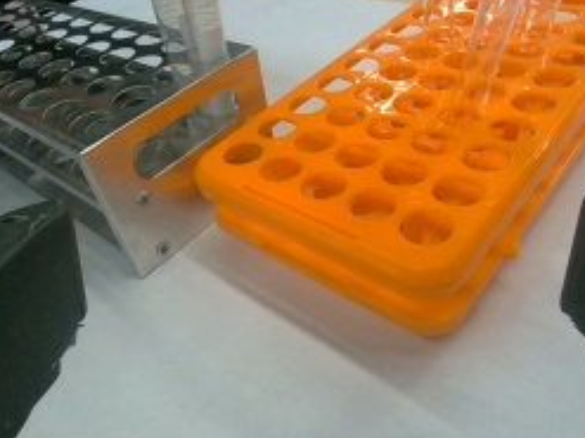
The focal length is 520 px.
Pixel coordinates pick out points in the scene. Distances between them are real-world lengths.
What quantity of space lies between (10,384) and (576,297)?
0.284 feet

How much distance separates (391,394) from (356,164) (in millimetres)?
92

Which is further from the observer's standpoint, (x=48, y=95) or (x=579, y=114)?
(x=48, y=95)

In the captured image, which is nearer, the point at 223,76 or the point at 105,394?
the point at 105,394

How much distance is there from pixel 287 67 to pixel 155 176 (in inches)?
7.61

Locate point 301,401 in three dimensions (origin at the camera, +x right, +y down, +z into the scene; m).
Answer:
(0.003, 0.067, 0.188)

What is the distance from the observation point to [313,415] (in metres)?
0.18

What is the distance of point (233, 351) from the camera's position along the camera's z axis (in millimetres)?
209

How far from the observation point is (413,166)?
0.670 feet

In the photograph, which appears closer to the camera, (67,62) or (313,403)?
(313,403)

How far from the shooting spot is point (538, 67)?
24.1 centimetres

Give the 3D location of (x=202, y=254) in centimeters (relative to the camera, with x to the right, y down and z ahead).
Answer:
(-4.4, 1.7, 25.3)

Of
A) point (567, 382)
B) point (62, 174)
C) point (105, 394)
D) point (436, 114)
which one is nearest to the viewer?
point (567, 382)

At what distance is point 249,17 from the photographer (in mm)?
476

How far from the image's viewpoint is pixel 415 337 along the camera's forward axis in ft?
0.66

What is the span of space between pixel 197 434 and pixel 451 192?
5.05 inches

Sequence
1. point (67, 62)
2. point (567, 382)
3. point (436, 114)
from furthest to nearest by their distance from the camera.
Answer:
point (67, 62), point (436, 114), point (567, 382)

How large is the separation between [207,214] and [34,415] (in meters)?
0.12

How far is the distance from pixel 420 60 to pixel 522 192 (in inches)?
4.10

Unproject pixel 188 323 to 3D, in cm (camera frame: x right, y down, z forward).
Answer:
(-4.5, 4.5, 22.2)

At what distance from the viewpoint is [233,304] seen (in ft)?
0.74

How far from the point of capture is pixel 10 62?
280 millimetres

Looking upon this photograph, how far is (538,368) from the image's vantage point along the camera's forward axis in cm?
18.4
